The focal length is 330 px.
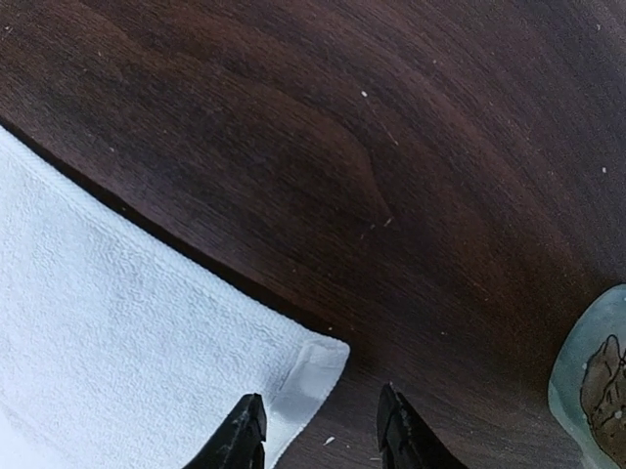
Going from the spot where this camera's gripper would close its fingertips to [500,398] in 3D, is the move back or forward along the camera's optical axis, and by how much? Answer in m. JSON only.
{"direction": "forward", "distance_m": 0.019}

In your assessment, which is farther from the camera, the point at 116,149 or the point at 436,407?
the point at 436,407

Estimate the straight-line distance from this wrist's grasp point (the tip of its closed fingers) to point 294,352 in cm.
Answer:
2.1

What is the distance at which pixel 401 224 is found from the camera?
0.312ft

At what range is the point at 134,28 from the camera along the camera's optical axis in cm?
7.9

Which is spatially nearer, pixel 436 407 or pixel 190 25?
pixel 190 25

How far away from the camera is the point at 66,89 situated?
8.1 centimetres

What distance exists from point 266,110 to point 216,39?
0.028 metres

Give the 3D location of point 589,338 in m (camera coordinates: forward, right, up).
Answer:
(0.096, 0.108, -0.042)

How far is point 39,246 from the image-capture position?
8.8 centimetres

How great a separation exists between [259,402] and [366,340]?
0.039 metres

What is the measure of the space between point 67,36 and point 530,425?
0.249 metres

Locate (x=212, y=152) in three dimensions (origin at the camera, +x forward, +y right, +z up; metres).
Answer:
(0.088, -0.029, 0.022)

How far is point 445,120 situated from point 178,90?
0.079 meters

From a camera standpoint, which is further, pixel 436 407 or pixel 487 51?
pixel 436 407

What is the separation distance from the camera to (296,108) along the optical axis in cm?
8.8

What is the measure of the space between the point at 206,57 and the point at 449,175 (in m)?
0.080

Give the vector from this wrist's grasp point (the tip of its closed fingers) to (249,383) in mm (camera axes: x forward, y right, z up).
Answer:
(9, -24, 5)

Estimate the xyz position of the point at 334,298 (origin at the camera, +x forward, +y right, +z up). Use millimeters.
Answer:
(98, 5, -20)

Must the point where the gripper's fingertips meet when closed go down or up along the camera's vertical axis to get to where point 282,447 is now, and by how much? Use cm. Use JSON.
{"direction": "down", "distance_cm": 2.7}

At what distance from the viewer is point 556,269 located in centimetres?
10.2

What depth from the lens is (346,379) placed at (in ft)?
0.339

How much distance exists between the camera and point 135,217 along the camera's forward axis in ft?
0.296

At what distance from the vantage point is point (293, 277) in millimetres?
96

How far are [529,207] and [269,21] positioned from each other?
4.03 inches
